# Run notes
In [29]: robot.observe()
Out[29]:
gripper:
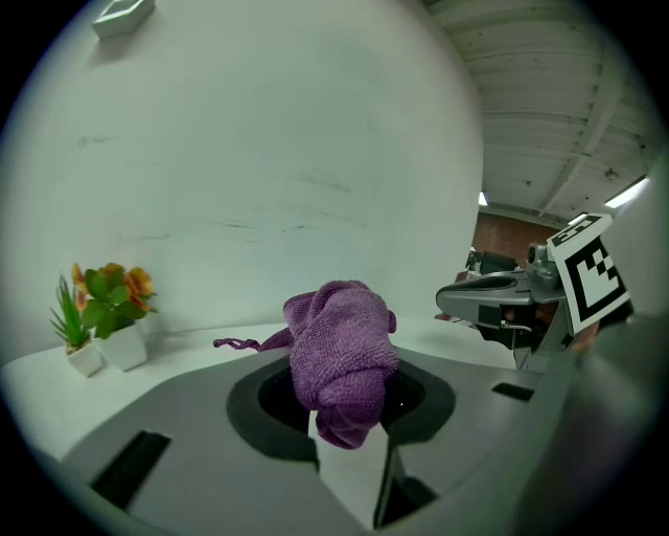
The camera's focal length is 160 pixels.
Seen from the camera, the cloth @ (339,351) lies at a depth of 66 millimeters.
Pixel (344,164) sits 276 millimeters from the camera.
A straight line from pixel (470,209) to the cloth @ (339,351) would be 1305 millimeters long.
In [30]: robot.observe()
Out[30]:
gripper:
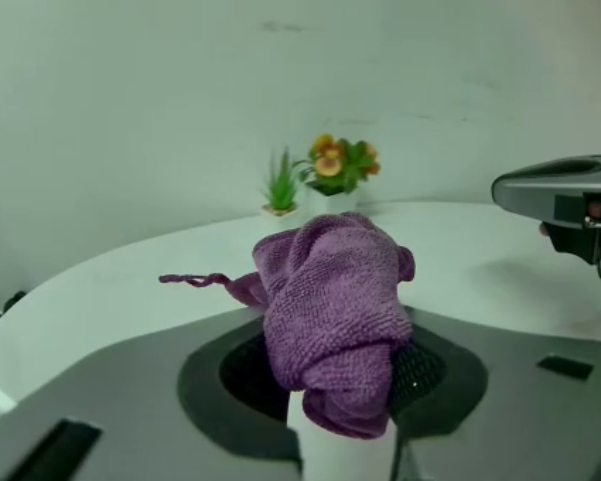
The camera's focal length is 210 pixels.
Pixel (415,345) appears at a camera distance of 67 millimeters.
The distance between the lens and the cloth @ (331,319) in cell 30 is 70 millimeters.
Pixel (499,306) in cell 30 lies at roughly 200 millimeters from the camera.
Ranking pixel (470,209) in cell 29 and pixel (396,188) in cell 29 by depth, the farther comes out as pixel (470,209) in cell 29.
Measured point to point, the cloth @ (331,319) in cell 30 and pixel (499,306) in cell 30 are 273 millimeters apart.
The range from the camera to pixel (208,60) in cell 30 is 252 millimeters.
